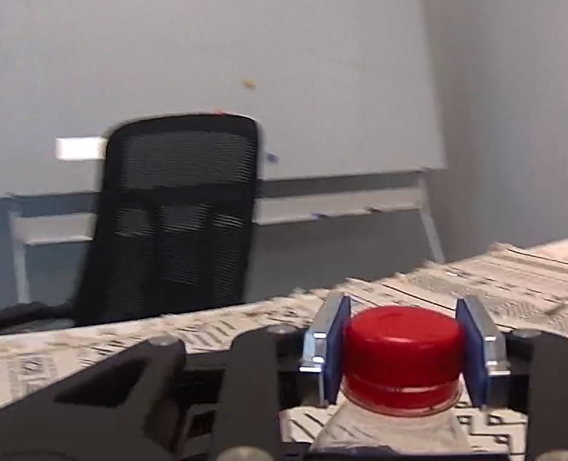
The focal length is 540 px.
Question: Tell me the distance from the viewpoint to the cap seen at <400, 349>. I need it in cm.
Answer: About 10.7 cm.

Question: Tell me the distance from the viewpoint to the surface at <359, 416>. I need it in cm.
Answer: About 11.3 cm.

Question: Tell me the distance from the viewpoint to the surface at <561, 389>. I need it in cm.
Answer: About 7.1 cm.

